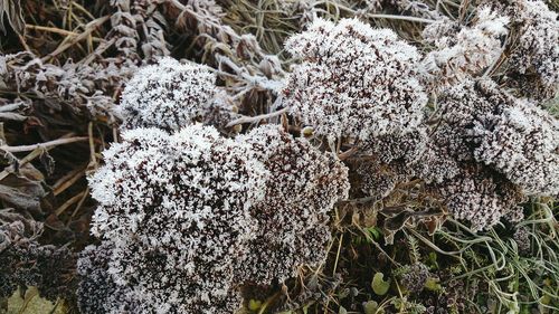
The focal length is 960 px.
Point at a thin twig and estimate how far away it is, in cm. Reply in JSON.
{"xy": [255, 117], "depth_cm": 61.2}
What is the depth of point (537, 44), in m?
0.590
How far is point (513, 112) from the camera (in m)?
0.570
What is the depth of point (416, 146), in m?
0.568
